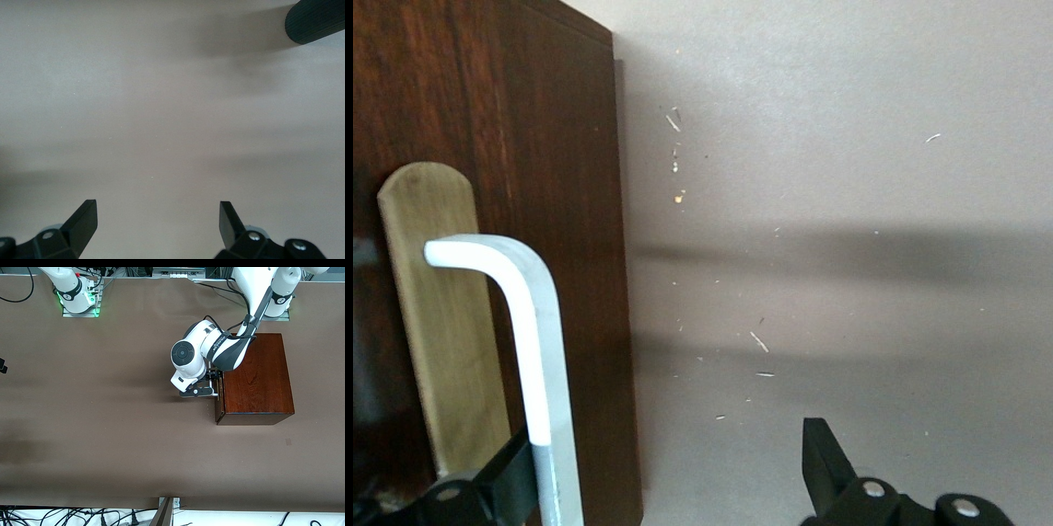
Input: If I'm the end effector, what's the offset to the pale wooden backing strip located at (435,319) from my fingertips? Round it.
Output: left: 7cm; up: 5cm; back: 3cm
